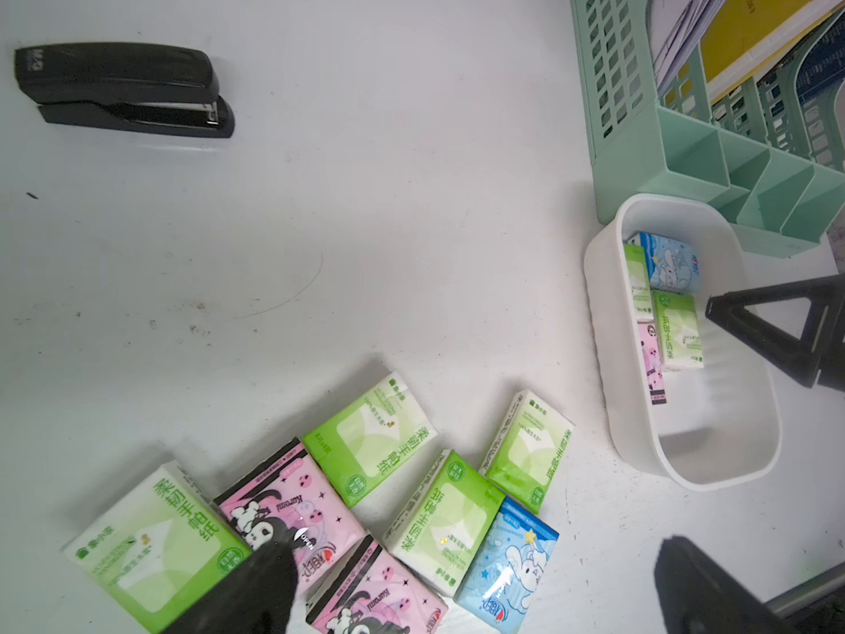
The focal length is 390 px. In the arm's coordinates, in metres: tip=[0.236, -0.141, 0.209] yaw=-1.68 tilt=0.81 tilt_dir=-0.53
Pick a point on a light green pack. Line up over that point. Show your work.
Light green pack: pixel (380, 430)
Spot straight below the gripper: (373, 488)
Offset right in the image ≈ 0.002 m
Offset up in the image ≈ 0.034 m
Image right, in the arm's axes = (cos(yaw), sin(yaw)) = (cos(-1.68), sin(-1.68)) = (-0.109, -0.994)
Image up, in the arm's axes = (-sin(yaw), cos(yaw)) = (0.994, -0.109)
Move = offset right * image right + offset up * image up = 0.002 * (-0.109, -0.994) + 0.034 * (0.994, -0.109) = (0.034, -0.006) m
Target = tip + move = (0.236, -0.141) + (0.034, -0.006) = (0.270, -0.147) m
Distance to move = sqrt(0.034^2 + (-0.006)^2) = 0.035 m
Lined up before the move (within 0.02 m)? 0.035 >= 0.02, so no
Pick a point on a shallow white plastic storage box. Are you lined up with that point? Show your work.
Shallow white plastic storage box: pixel (708, 440)
Spot straight below the gripper: (373, 488)
Offset right in the image ≈ 0.329 m
Offset up in the image ≈ 0.030 m
Image right, in the arm's axes = (cos(yaw), sin(yaw)) = (cos(-1.68), sin(-1.68)) = (-0.109, -0.994)
Image up, in the arm's axes = (-sin(yaw), cos(yaw)) = (0.994, -0.109)
Move = offset right * image right + offset up * image up = 0.329 * (-0.109, -0.994) + 0.030 * (0.994, -0.109) = (-0.006, -0.330) m
Target = tip + move = (0.236, -0.141) + (-0.006, -0.330) = (0.230, -0.471) m
Distance to move = sqrt((-0.006)^2 + (-0.330)^2) = 0.330 m
Lined up (within 0.02 m)? 0.330 >= 0.02, so no
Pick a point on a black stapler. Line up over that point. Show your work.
Black stapler: pixel (128, 87)
Spot straight below the gripper: (373, 488)
Offset right in the image ≈ -0.165 m
Offset up in the image ≈ 0.226 m
Image right, in the arm's axes = (cos(yaw), sin(yaw)) = (cos(-1.68), sin(-1.68)) = (-0.109, -0.994)
Image up, in the arm's axes = (-sin(yaw), cos(yaw)) = (0.994, -0.109)
Move = offset right * image right + offset up * image up = -0.165 * (-0.109, -0.994) + 0.226 * (0.994, -0.109) = (0.243, 0.139) m
Target = tip + move = (0.236, -0.141) + (0.243, 0.139) = (0.479, -0.002) m
Distance to move = sqrt(0.243^2 + 0.139^2) = 0.280 m
Lined up before the move (within 0.02 m)? 0.280 >= 0.02, so no
